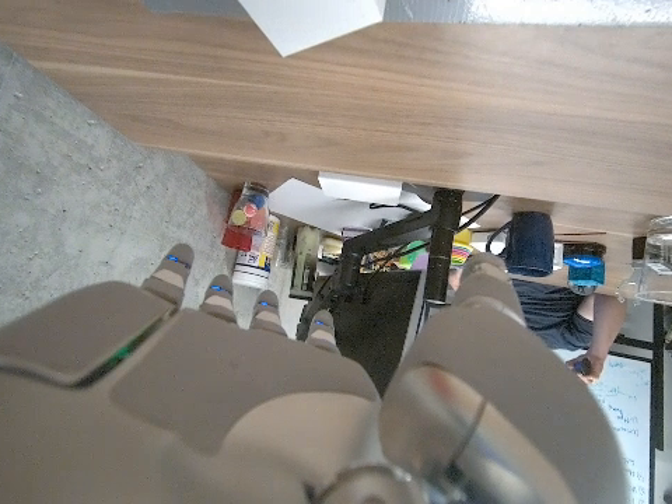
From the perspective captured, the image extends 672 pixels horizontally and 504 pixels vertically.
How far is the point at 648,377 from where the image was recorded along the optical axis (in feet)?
5.60

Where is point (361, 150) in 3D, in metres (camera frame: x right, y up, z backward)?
(0.033, 0.119, -0.400)

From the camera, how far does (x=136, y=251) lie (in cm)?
57.0

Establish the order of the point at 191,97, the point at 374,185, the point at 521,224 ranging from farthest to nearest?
the point at 521,224
the point at 374,185
the point at 191,97

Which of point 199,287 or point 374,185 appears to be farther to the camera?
point 199,287

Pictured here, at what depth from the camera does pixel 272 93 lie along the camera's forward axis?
1.077 ft

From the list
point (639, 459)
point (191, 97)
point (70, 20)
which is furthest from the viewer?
point (639, 459)

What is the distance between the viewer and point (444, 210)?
49.4 cm

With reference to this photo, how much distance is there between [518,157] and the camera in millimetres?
352

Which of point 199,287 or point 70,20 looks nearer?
point 70,20

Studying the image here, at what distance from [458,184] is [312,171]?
0.902 ft

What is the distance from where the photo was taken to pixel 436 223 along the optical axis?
49.7cm

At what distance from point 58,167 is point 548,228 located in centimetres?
78.8

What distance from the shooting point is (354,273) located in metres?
0.66

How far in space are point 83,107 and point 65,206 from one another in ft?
0.43

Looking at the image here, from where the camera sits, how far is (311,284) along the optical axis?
3.133ft

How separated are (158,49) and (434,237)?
409 millimetres

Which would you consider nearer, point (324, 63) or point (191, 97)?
point (324, 63)

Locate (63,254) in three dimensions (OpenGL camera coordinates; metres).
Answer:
(-0.388, -0.003, -0.442)

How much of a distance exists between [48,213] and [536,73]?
572 millimetres

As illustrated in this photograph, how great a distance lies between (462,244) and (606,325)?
0.91 m

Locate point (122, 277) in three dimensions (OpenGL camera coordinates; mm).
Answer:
(-376, -43, -545)

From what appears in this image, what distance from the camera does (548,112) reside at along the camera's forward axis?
28.3cm
